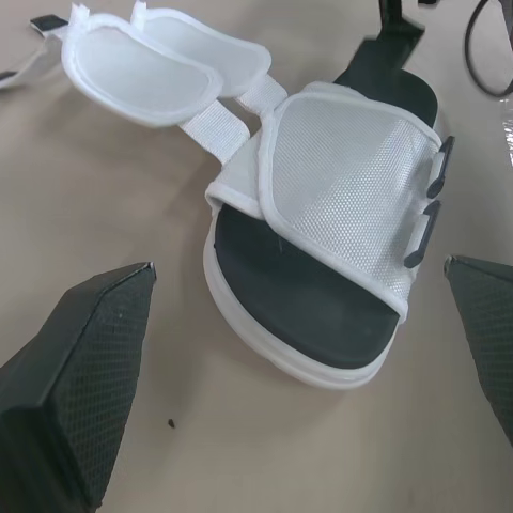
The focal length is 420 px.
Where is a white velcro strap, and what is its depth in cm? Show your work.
Pixel: (216, 128)
Edge pixels: (198, 113), (239, 148)
Apparent size = √((239 - 198)² + (148 - 113)²) = 54 px
Physical size ≈ 2.1 cm
Distance = focal length × physical size / apparent size = 420 × 2.1 / 54 = 16.3 cm
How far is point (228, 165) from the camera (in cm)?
16.4
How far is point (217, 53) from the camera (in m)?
0.199
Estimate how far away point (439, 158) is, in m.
0.191
